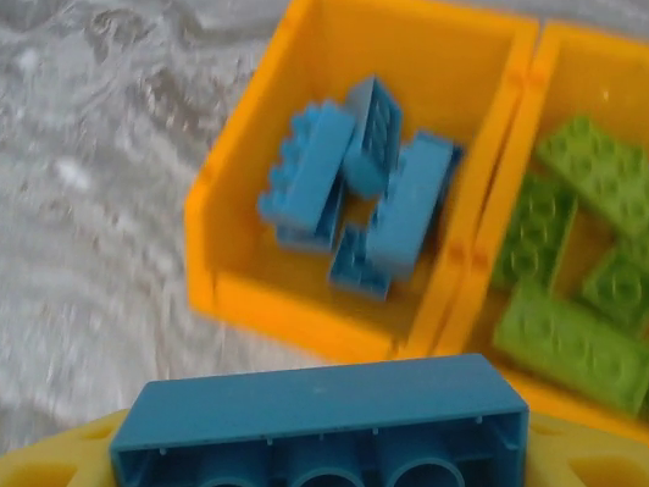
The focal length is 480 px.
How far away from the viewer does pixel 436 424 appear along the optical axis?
0.254 ft

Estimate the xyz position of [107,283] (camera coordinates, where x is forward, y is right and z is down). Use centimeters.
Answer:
(28.5, -13.1, 2.4)

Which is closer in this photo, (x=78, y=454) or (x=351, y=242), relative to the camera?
(x=78, y=454)

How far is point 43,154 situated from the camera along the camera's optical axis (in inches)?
12.66

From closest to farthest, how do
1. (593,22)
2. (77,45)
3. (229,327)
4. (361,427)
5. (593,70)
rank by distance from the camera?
(361,427) → (593,70) → (229,327) → (593,22) → (77,45)

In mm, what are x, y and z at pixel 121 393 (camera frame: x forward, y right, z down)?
(262, -114, 84)

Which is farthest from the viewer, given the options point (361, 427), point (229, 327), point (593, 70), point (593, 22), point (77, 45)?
point (77, 45)

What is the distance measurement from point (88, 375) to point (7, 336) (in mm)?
60

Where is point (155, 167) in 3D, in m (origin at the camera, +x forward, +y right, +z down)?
(0.309, -0.110, -0.049)

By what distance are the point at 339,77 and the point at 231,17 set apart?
0.380 feet

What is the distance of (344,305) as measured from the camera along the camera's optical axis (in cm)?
26.2

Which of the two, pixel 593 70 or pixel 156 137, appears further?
pixel 156 137

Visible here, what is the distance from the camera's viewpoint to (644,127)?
24.2 centimetres

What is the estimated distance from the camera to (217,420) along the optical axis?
71 mm

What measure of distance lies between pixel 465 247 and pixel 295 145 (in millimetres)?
99

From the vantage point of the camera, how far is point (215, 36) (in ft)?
1.119

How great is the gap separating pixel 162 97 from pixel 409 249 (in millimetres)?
215

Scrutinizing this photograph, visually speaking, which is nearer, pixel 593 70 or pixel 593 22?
pixel 593 70

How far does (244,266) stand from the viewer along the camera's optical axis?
266 millimetres

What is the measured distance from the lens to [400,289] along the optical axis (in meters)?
0.260

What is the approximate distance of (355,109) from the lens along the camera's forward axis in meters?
0.260

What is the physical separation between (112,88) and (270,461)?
32.9 centimetres

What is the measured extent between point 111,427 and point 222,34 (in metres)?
0.320
